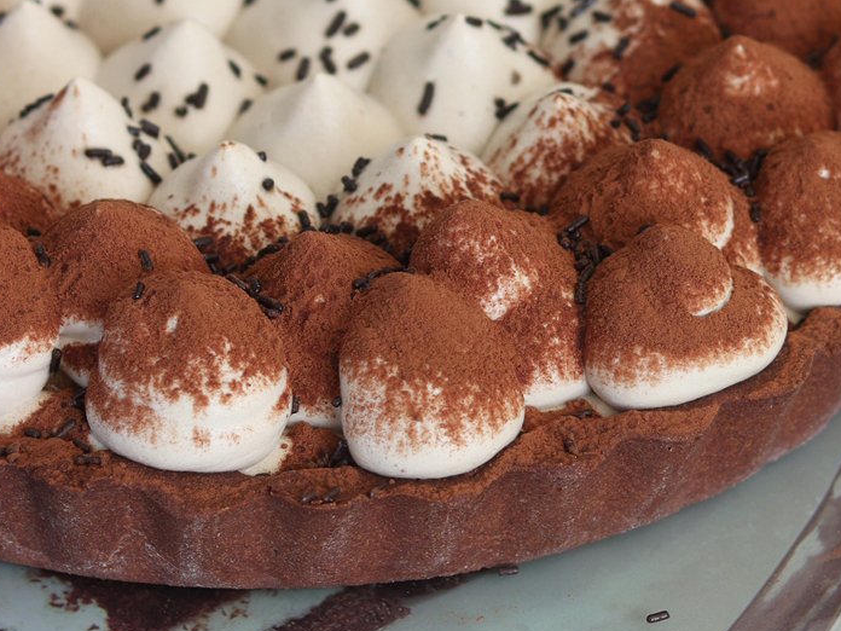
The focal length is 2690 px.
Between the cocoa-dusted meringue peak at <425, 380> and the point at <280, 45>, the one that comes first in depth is the cocoa-dusted meringue peak at <425, 380>.
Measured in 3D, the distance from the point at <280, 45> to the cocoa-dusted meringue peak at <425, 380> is 10.8 cm.
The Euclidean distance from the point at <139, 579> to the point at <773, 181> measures 13.5 cm.
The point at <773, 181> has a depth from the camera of 49.2 cm.
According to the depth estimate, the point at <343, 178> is 50.5 cm from the camera.
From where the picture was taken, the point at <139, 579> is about 47.9 cm away.
